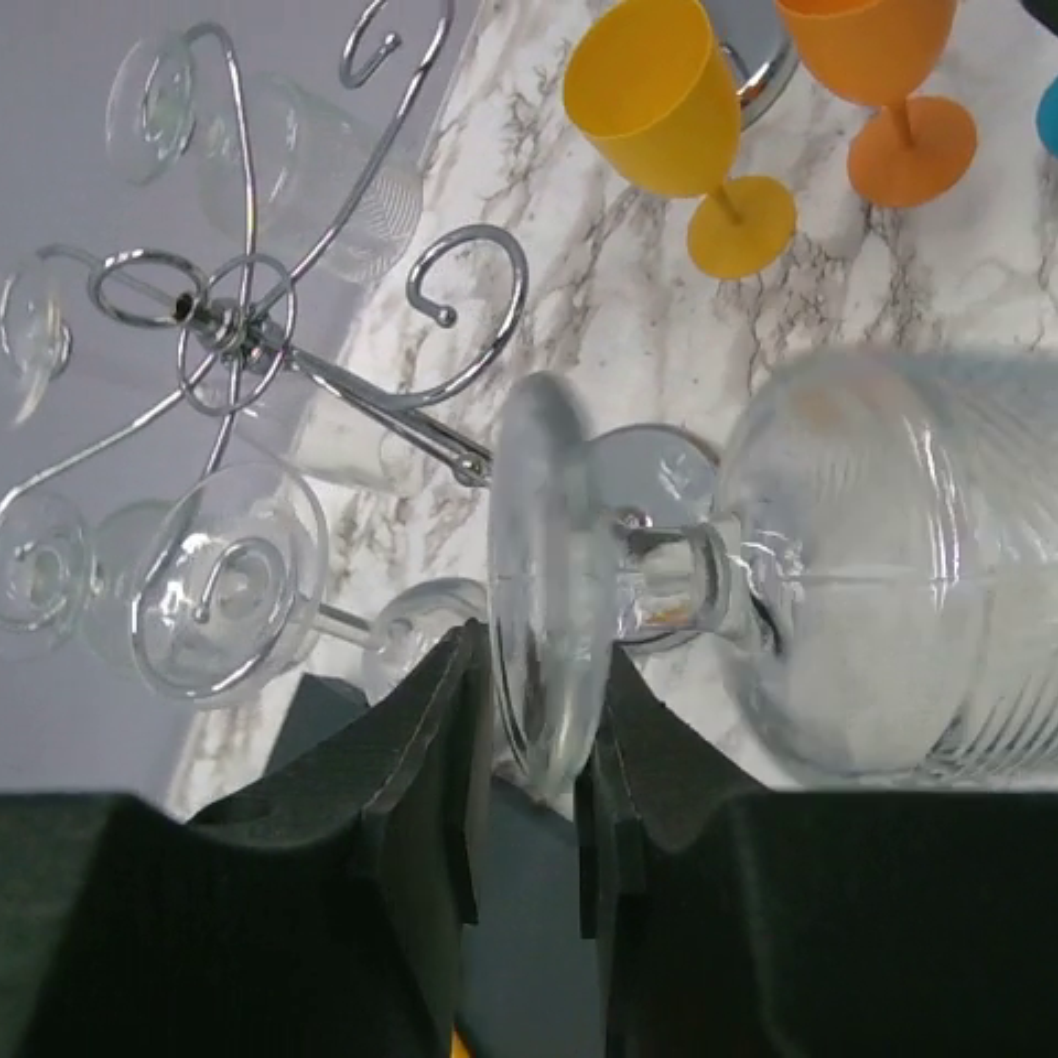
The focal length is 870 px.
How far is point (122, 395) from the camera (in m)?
0.619
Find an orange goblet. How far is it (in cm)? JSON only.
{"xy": [869, 49], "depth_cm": 40.3}
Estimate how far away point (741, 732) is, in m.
0.500
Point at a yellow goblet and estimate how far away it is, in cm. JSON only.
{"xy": [649, 89], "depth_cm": 47.2}
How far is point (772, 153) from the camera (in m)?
0.577
